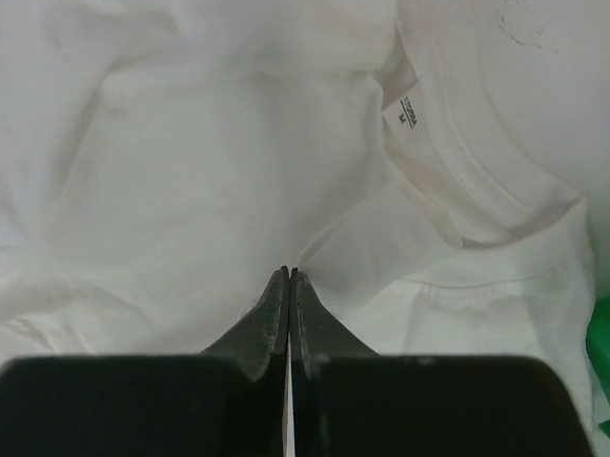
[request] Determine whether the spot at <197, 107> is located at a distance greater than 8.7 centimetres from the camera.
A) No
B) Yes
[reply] B)
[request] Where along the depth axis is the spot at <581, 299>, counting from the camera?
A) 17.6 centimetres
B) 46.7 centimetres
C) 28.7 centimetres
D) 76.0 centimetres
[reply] A)
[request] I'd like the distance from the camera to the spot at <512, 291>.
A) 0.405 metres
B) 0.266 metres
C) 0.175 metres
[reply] C)
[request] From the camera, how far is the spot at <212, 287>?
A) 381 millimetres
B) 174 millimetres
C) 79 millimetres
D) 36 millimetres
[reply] B)
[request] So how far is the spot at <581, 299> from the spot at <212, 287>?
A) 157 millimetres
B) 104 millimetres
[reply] A)
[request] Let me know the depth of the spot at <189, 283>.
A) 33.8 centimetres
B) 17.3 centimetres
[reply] B)
